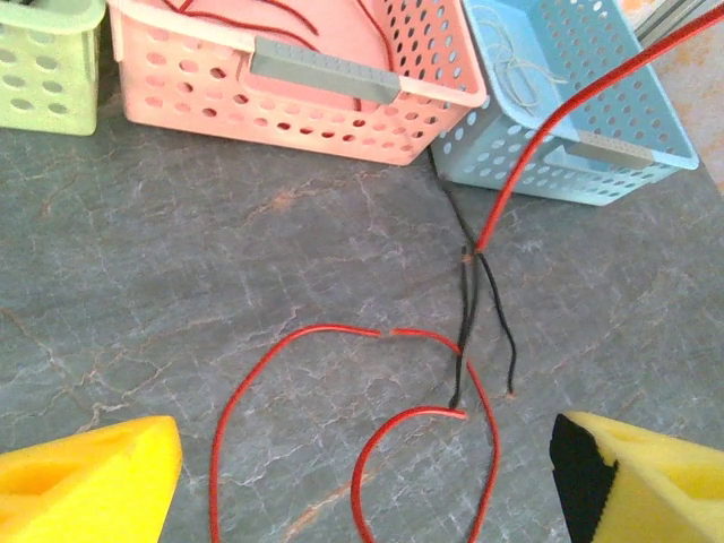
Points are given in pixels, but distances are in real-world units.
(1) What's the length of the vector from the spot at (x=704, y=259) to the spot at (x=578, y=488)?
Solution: roughly 500 millimetres
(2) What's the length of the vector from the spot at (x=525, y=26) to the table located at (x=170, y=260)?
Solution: roughly 480 millimetres
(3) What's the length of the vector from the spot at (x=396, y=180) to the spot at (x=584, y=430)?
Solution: roughly 266 millimetres
